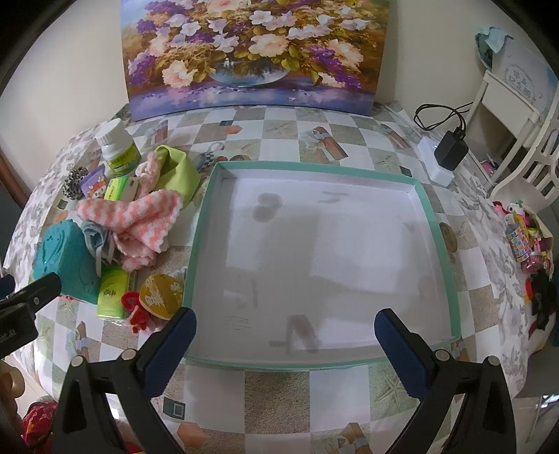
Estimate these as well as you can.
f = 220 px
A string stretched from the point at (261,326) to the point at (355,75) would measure 504 millimetres.
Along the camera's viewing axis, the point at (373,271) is 232 millimetres out.
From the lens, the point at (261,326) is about 201 millimetres away.
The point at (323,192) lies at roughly 280 millimetres from the camera.
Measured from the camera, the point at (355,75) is 338 millimetres away.
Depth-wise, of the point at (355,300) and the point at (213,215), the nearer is the point at (355,300).
